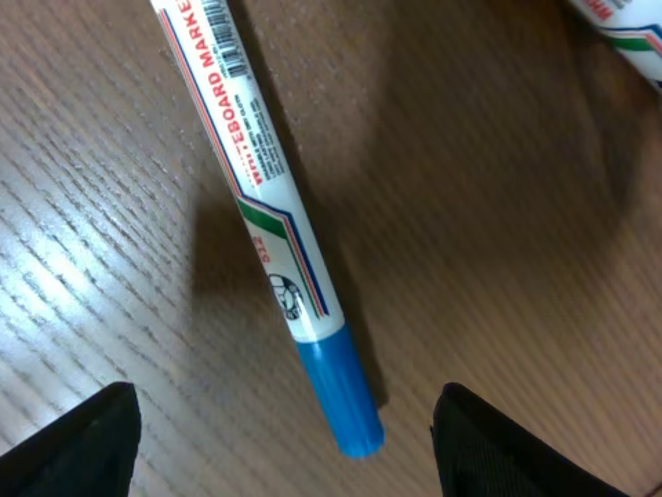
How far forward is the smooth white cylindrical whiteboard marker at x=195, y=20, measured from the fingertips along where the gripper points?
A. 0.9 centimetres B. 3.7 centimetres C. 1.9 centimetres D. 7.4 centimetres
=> B
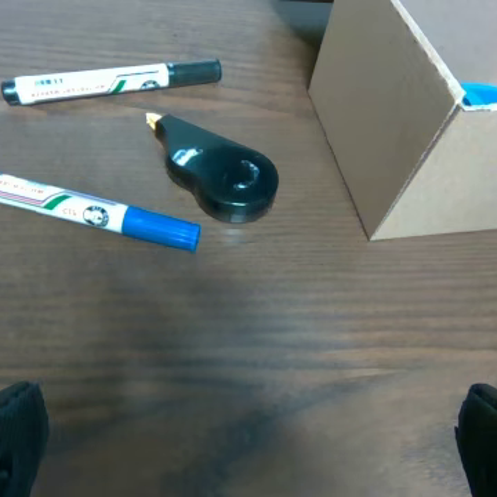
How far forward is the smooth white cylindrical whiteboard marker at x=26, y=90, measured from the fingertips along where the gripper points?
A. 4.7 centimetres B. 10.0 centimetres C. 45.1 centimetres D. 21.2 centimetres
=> D
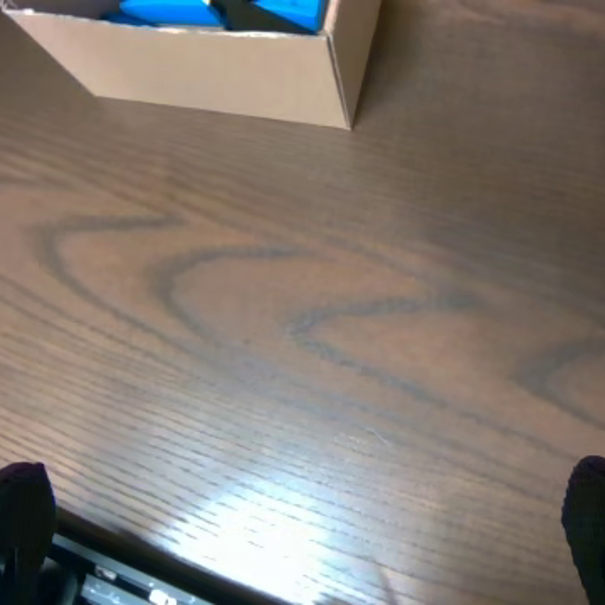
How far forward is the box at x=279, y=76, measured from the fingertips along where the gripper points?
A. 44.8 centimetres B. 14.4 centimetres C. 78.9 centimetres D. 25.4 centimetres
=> D
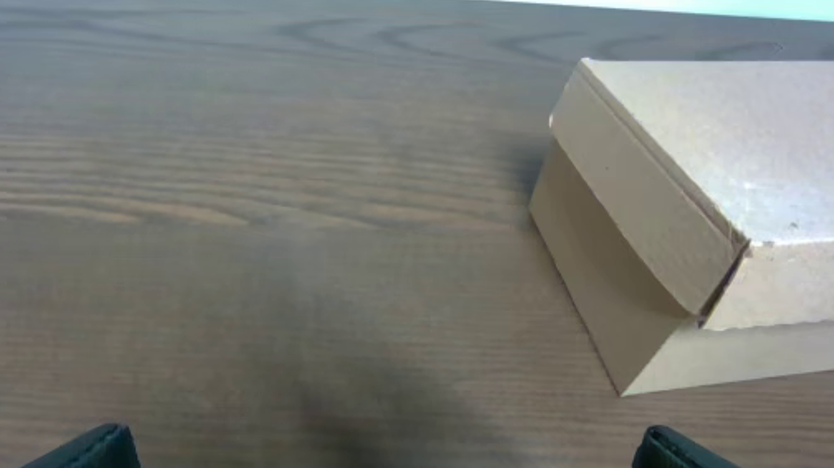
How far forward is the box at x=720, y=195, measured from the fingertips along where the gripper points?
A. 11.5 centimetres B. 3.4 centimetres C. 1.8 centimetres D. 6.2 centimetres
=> A
